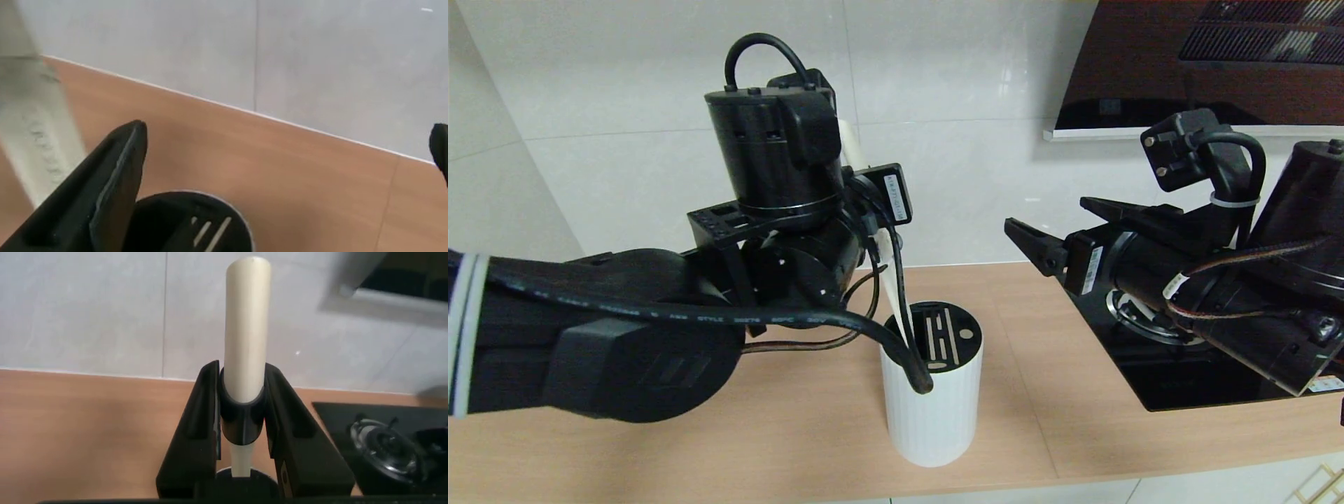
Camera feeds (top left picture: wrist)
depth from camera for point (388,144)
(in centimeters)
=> 67.3 cm.
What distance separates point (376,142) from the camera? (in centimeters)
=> 68.3 cm.
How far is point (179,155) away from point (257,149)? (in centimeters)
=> 14.5 cm.
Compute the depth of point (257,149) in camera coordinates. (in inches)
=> 28.1 in.
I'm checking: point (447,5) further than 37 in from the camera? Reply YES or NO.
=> NO.
